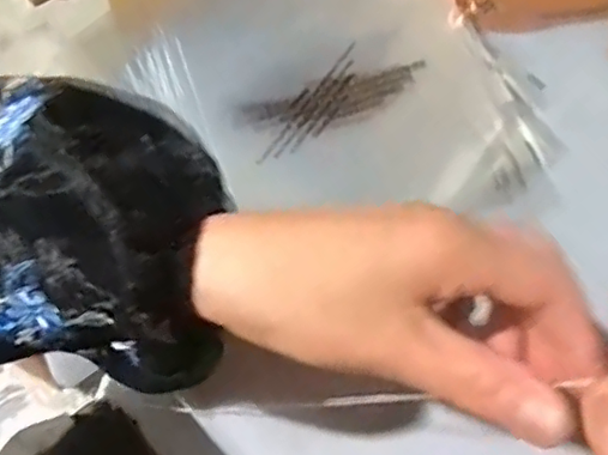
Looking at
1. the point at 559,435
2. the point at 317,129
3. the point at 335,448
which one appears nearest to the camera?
the point at 559,435

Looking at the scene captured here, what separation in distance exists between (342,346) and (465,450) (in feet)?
0.607

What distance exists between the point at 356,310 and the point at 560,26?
373 mm

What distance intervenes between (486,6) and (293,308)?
372 millimetres

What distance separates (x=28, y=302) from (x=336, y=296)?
107 millimetres

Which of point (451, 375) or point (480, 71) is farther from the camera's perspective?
point (480, 71)

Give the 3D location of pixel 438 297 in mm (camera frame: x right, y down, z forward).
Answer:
(42, 23, 223)

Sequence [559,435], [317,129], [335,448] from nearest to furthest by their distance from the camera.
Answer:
1. [559,435]
2. [335,448]
3. [317,129]

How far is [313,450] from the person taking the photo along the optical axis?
380 millimetres

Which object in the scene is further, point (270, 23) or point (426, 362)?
point (270, 23)

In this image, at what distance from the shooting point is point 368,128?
458mm

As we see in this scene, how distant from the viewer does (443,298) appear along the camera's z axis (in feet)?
0.733

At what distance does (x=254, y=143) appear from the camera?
17.33 inches

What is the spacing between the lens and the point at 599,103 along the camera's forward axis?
0.488 metres

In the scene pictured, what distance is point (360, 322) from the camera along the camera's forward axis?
214mm

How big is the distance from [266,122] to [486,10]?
185mm

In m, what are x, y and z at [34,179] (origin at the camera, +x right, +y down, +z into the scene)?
(-0.087, -0.016, 0.215)

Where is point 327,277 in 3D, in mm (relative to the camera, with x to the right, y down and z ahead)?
(7, 16, 216)

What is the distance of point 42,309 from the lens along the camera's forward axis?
9.11 inches

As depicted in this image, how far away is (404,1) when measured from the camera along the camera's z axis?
19.63 inches

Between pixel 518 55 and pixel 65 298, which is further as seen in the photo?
pixel 518 55

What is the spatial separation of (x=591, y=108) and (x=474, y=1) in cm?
11.2

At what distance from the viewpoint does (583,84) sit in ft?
1.607
